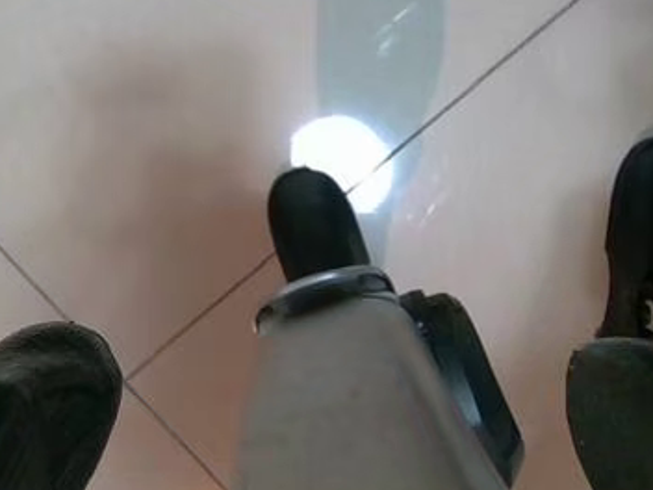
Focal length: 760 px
How far is point (193, 335) from where the picture was taken? [mm] A rough figure will do. -> 645 mm
Say the depth of point (596, 299). [mm] A rough figure will do. -> 660 mm
Does point (173, 153) fall at a range of less than 500 mm from the camera? Reply YES or NO. -> NO
